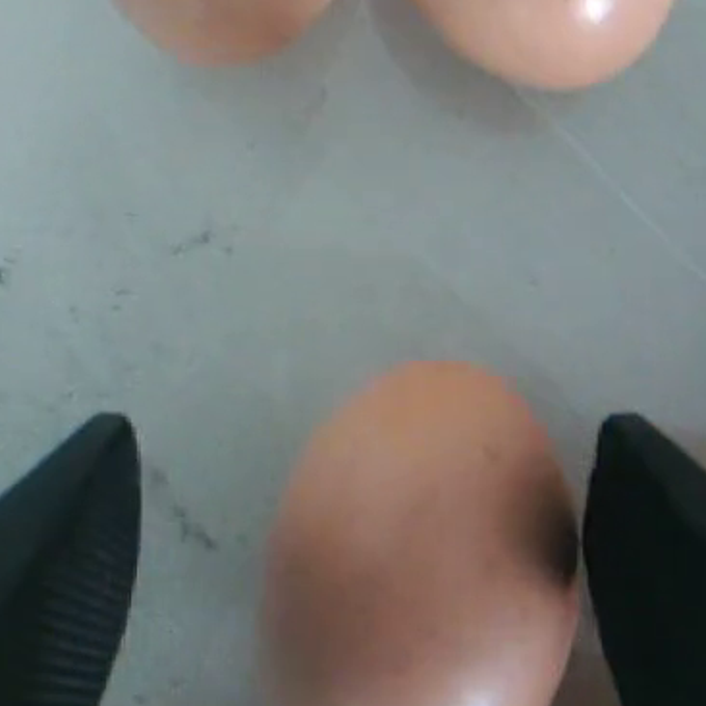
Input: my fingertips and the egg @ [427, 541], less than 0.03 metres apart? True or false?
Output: True.
